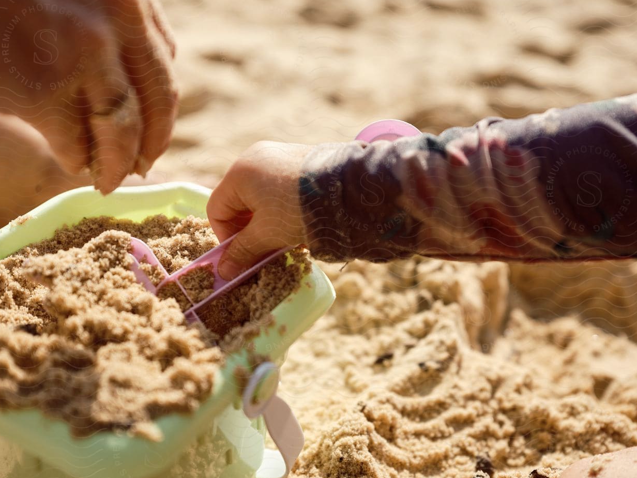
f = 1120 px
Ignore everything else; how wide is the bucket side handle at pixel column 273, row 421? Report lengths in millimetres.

Something like 18 mm.

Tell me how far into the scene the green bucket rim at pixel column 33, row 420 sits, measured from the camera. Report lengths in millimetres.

It's roughly 402 mm from the lens.

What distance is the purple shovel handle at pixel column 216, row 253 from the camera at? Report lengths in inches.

Maybe 18.3 in.

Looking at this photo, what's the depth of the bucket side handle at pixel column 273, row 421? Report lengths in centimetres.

Somewhere near 44.4 cm.

